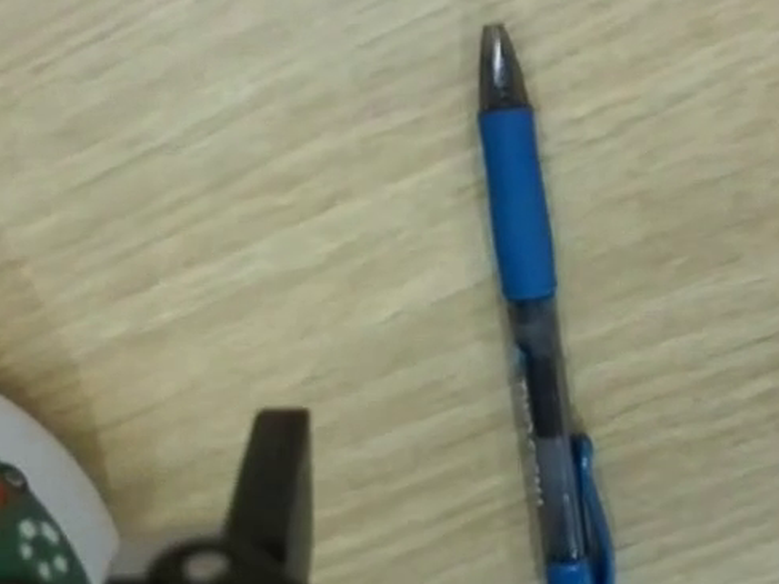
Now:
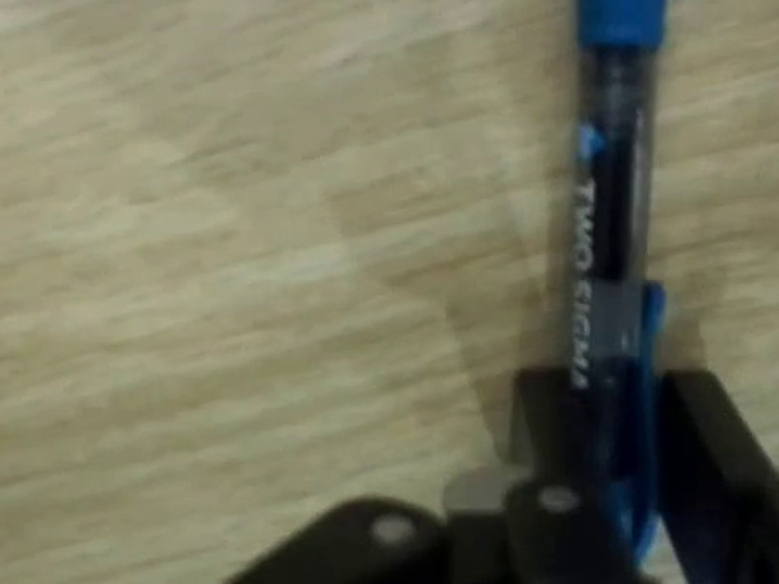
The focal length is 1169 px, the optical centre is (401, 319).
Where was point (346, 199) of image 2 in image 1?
[404, 400]
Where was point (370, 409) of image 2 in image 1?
[436, 531]
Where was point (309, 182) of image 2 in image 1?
[379, 392]
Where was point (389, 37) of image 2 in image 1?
[419, 298]
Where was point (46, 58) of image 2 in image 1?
[202, 333]
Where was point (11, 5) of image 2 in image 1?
[177, 303]
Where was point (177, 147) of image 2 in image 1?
[291, 379]
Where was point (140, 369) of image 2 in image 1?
hidden
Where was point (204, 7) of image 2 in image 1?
[299, 292]
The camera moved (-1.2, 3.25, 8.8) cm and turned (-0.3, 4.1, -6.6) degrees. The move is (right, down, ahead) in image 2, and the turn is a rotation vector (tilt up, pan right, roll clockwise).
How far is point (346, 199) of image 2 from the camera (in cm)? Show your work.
Match in image 1: (404, 400)
Lens distortion: small
With the camera's turn undone = (404, 400) rotated by (0.3, -4.1, 6.6) degrees = (311, 389)
Parallax in y = 389 - 199 = 190 px
Pixels from centre = 389 - 319 = 70 px
Depth = (focal length * move down - pixels from centre * move ahead) / parallax = (1169 * 3.25 - 70 * 8.8) / 190 = (3799.25 - 616) / 190 = 3183.25 / 190 = 16.8 cm
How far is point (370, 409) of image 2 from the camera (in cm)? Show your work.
Match in image 1: (436, 531)
Lens distortion: small
With the camera's turn undone = (436, 531) rotated by (0.3, -4.1, 6.6) degrees = (328, 523)
Parallax in y = 523 - 409 = 114 px
Pixels from centre = 523 - 319 = 204 px
Depth = (focal length * move down - pixels from centre * move ahead) / parallax = (1169 * 3.25 - 204 * 8.8) / 114 = (3799.25 - 1795.2) / 114 = 2004.05 / 114 = 17.6 cm
